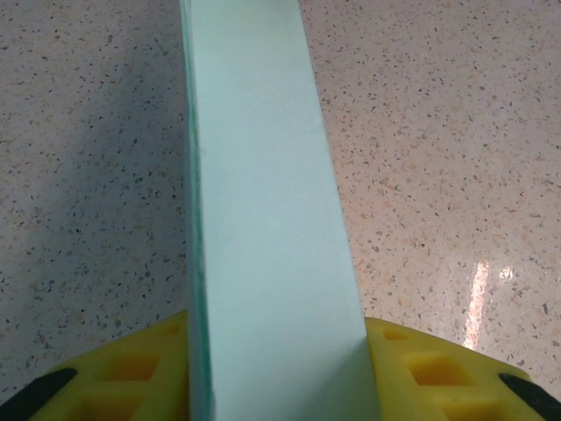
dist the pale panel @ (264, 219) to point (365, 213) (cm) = 13.1
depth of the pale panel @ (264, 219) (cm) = 8.3
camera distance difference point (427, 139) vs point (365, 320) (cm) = 14.2
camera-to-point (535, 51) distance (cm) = 24.8
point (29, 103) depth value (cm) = 22.7
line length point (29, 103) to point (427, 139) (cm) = 26.6
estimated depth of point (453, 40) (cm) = 25.1
